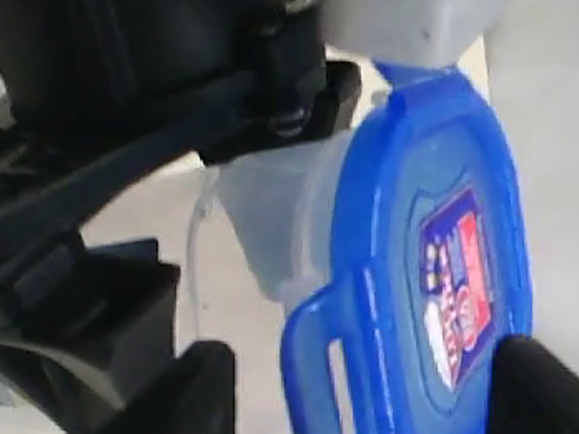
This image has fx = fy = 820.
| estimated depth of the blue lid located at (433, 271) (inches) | 6 |
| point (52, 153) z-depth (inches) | 6 |
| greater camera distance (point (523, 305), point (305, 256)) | point (523, 305) |
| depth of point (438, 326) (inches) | 7 |
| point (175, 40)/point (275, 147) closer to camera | point (175, 40) |
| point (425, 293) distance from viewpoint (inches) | 6 |
